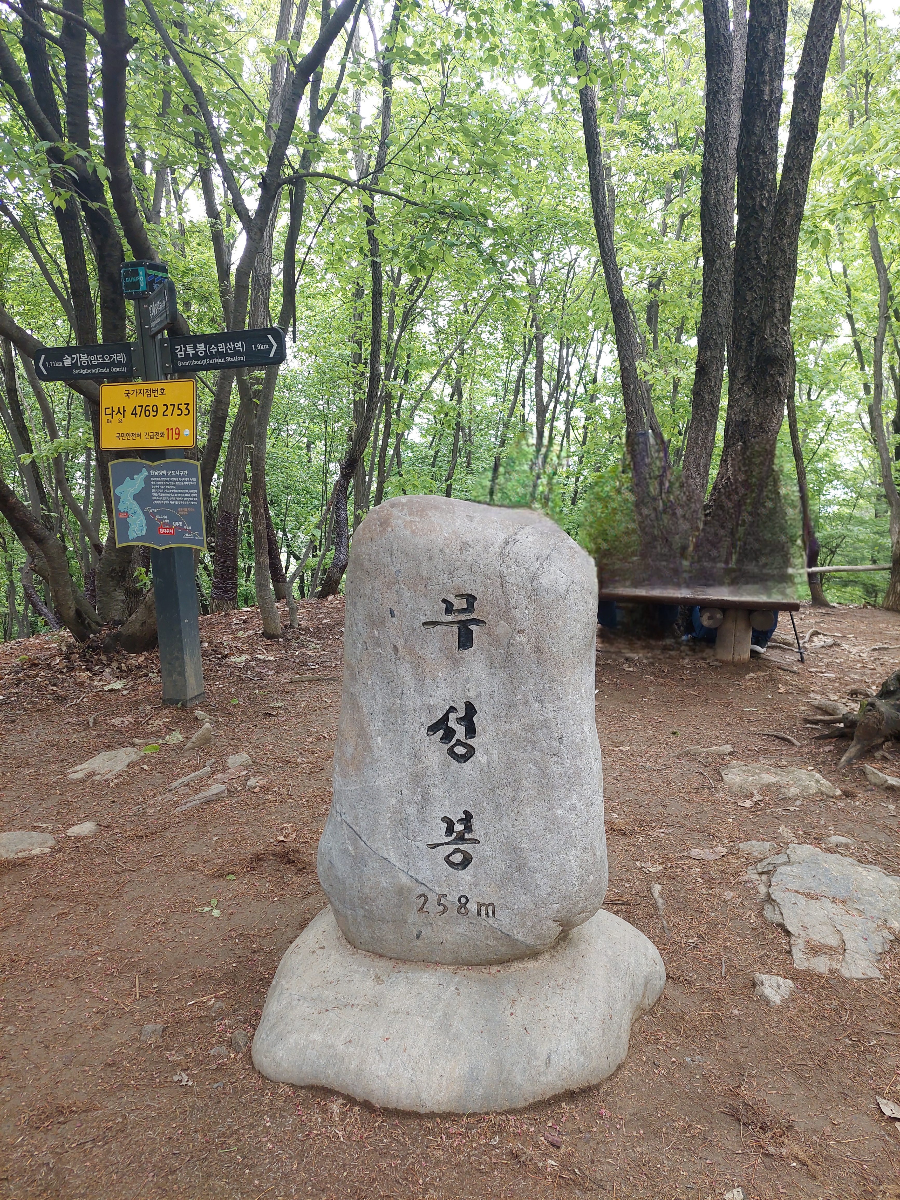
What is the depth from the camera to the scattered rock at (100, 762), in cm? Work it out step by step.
Edges: (75, 780), (135, 748)
Physical size across the line of sight ≈ 31.0 cm
Size in pixels = sqrt((135 - 75)^2 + (780 - 748)^2) = 68 px
Focal length ≈ 870 px
Distance = focal length * physical size / size in pixels = 870 * 31.0 / 68 = 396.6 cm
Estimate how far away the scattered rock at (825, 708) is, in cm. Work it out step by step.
Edges: (807, 701), (847, 708)
Physical size across the line of sight ≈ 21.3 cm
Size in pixels = sqrt((847 - 807)^2 + (708 - 701)^2) = 41 px
Distance = focal length * physical size / size in pixels = 870 * 21.3 / 41 = 452.0 cm
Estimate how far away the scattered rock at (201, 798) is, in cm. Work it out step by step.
Edges: (175, 809), (226, 786)
Physical size across the line of sight ≈ 22.9 cm
Size in pixels = sqrt((226 - 175)^2 + (809 - 786)^2) = 56 px
Distance = focal length * physical size / size in pixels = 870 * 22.9 / 56 = 355.8 cm
